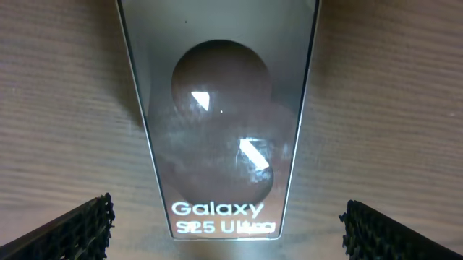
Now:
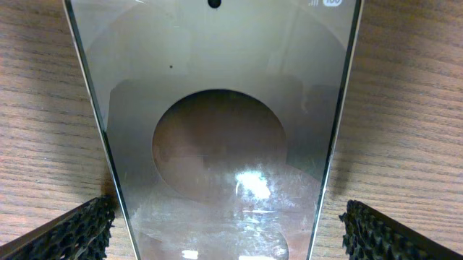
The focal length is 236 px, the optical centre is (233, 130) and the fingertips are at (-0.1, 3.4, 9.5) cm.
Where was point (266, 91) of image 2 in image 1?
[255, 39]
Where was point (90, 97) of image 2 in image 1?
[126, 46]
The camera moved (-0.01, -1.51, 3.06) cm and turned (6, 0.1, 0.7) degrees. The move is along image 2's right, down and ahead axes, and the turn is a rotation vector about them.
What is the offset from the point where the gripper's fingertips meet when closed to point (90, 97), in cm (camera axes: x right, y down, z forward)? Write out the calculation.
Match in image 1: (126, 46)
Lens distortion: small
With the camera's turn undone = (126, 46) rotated by (-6, -0.1, -0.7) degrees = (128, 74)
Shift in x = 128 − 90 = 38 px
Pixels from centre = 128 − 233 = -105 px
Depth = (focal length × move right − pixels from centre × move ahead) ÷ shift = (236 × (-0.01) − (-105) × 3.06) ÷ 38 = (-2.36 − (-321.3)) ÷ 38 = 318.94 ÷ 38 = 8.4 cm
Right of the camera = (x − centre x) × depth ÷ focal length = (90 − 233) × 8.4 ÷ 236 = -5.1 cm
Down from the camera = (y − centre y) × depth ÷ focal length = (97 − 130) × 8.4 ÷ 236 = -1.2 cm
Offset = (right, down, depth) − fingertips = (-5.1, -1.2, 8.4) − (-0.1, 3.4, 9.5) = (-5.0, -4.6, -1.1) cm
Between the fingers? no
